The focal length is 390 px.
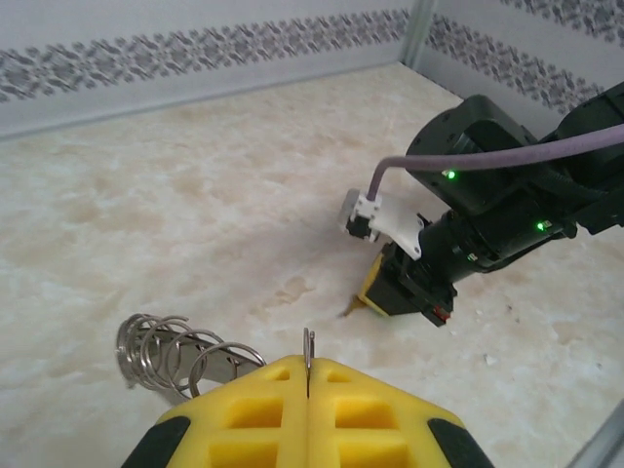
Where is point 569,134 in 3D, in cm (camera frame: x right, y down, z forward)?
(17.8, -6.9, 25.5)

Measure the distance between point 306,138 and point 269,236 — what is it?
234mm

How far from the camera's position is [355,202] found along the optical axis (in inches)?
13.03

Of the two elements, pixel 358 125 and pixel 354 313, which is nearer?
pixel 354 313

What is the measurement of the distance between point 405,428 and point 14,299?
0.441 meters

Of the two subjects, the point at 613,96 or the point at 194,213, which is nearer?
the point at 613,96

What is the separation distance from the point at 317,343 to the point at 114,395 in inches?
7.38

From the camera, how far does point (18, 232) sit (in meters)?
0.436

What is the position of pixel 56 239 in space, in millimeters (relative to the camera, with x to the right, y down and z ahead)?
(-286, 2, 436)

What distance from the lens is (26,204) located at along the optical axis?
1.536 ft

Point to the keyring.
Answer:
(308, 341)

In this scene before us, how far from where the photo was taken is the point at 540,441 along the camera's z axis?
340 mm

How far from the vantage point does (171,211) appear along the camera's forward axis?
0.487m

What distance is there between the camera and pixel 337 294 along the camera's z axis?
0.428 m

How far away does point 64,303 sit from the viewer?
381 mm

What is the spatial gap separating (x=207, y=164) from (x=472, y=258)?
1.301 feet

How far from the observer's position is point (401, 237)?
1.096ft

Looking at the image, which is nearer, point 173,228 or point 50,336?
point 50,336
